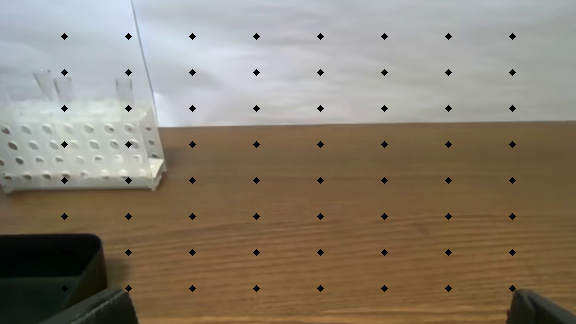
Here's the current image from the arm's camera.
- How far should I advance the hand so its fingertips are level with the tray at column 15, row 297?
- The along-axis distance from the fingertips to the tray at column 15, row 297 works out to 16.1cm.
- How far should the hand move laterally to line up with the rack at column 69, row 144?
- For the fingers to line up with the rack at column 69, row 144, the hand should shift 28.6cm left.
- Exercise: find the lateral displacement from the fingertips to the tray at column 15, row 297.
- Measured sideways from the fingers, the position of the tray at column 15, row 297 is 25.5cm left.
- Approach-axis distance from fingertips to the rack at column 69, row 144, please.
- Along where the gripper points, the separation between its tips and the rack at column 69, row 144 is 32.4cm.
